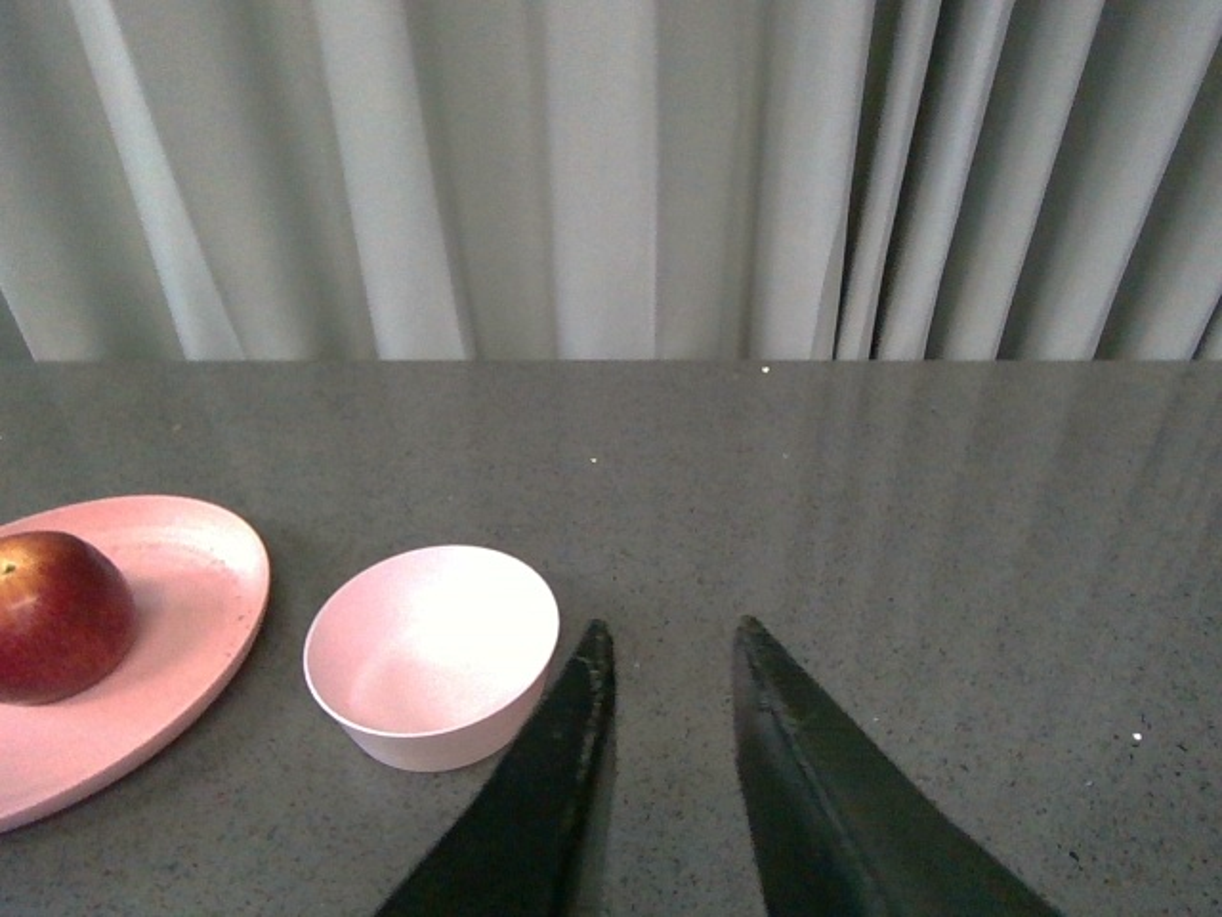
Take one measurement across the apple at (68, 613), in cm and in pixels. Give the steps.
Physical size ≈ 7.8 cm
Edges: (68, 533), (68, 694)
Size in pixels = 694 - 533 = 161 px
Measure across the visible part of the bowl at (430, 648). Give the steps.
Physical size ≈ 12.2 cm
Edges: (351, 737), (525, 563)
Size in pixels = √((525 - 351)² + (737 - 563)²) = 246 px
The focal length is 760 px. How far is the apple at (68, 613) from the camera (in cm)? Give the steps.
Distance from the camera = focal length · physical size / size in pixels = 760 · 7.8 / 161 = 36.8 cm
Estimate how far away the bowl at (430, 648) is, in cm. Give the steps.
Distance from the camera = focal length · physical size / size in pixels = 760 · 12.2 / 246 = 37.7 cm
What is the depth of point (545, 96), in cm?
59.2
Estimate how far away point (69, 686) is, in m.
0.368
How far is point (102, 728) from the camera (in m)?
0.363
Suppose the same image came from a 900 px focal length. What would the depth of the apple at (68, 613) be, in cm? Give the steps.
Distance from the camera = focal length · physical size / size in pixels = 900 · 7.8 / 161 = 43.6 cm
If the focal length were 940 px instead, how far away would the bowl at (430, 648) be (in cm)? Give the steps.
Distance from the camera = focal length · physical size / size in pixels = 940 · 12.2 / 246 = 46.6 cm
